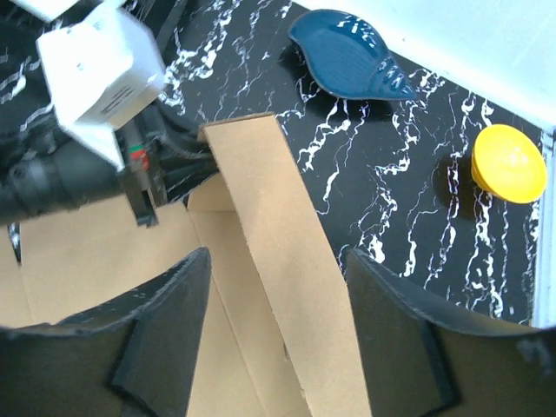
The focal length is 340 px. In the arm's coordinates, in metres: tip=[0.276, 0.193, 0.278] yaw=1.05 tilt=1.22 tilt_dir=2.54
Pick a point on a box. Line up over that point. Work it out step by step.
Box: at (265, 271)
Going straight down, the gripper lands at: (231, 304)
Error right in the image ≈ 0.009 m
Error up in the image ≈ 0.009 m
Image right, in the arm's axes = (cos(yaw), sin(yaw)) = (cos(1.05), sin(1.05)) = (0.498, 0.867)
Image up, in the arm's axes = (-sin(yaw), cos(yaw)) = (-0.867, 0.498)
Move = error right × image right + error up × image up = 0.009 × (0.498, 0.867) + 0.009 × (-0.867, 0.498) = (-0.003, 0.012) m
New position = tip + move = (0.276, 0.193) + (-0.003, 0.012) = (0.273, 0.205) m
Length of the move = √((-0.003)² + 0.012²) = 0.012 m
Lined up already (within 0.02 m)? 0.012 < 0.02, so yes
